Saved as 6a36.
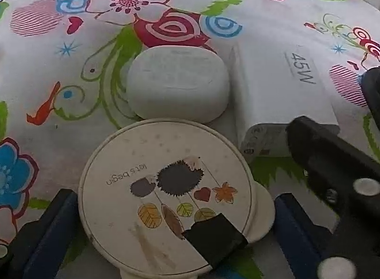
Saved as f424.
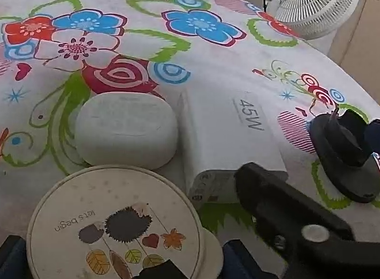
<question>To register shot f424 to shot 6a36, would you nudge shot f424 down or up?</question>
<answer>up</answer>
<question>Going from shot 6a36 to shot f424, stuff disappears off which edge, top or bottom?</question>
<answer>bottom</answer>
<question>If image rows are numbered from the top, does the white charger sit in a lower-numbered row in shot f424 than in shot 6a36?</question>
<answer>no</answer>
